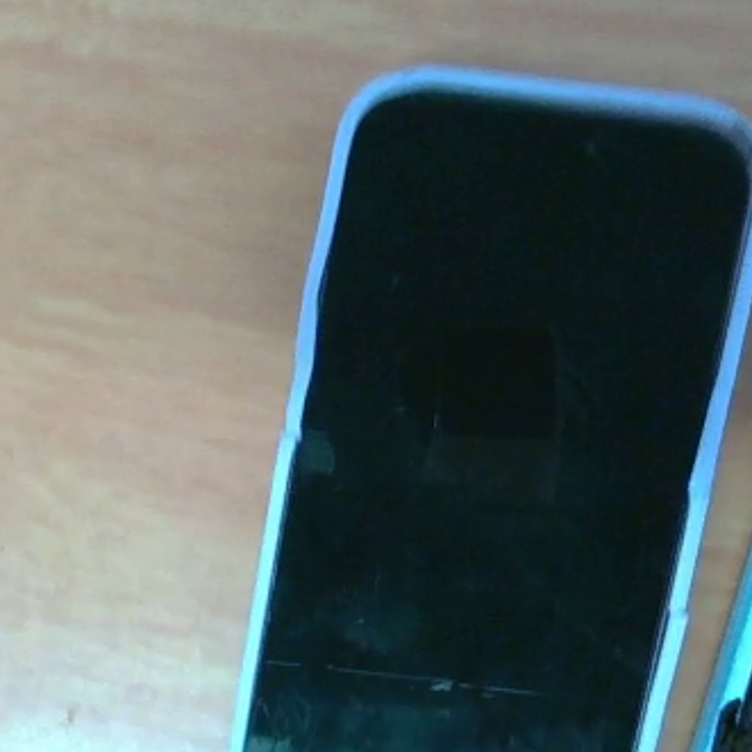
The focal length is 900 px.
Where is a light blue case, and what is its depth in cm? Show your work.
Pixel: (432, 78)
Edge pixels: (281, 448), (700, 533)
Size in the image = sqrt((700 - 281)^2 + (533 - 448)^2) = 428 px
Actual size ≈ 7.6 cm
Distance from the camera = focal length * actual size / size in the image = 900 * 7.6 / 428 = 16.0 cm
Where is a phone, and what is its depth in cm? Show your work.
Pixel: (535, 266)
Edge pixels: (280, 447), (701, 533)
Size in the image = sqrt((701 - 280)^2 + (533 - 447)^2) = 430 px
Actual size ≈ 7.7 cm
Distance from the camera = focal length * actual size / size in the image = 900 * 7.7 / 430 = 16.1 cm
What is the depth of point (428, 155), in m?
0.160
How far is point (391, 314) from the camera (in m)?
0.164
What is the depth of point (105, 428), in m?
0.183
